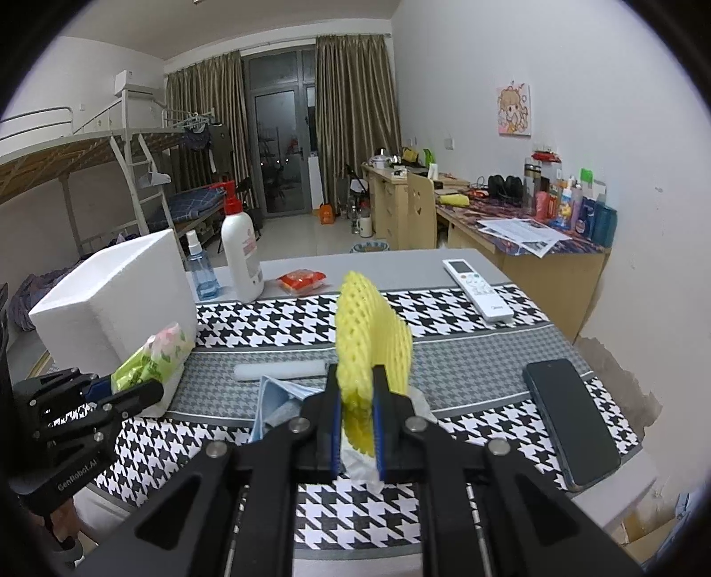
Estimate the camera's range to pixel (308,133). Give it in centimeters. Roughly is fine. Roughly 328 centimeters
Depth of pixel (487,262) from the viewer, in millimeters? Roughly 525 millimeters
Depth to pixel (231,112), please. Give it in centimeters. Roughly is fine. Roughly 279 centimeters
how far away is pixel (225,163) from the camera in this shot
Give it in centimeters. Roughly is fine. Roughly 301 centimeters
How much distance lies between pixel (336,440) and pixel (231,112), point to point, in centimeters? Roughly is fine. Roughly 418 centimeters
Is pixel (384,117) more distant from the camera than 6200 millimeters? No
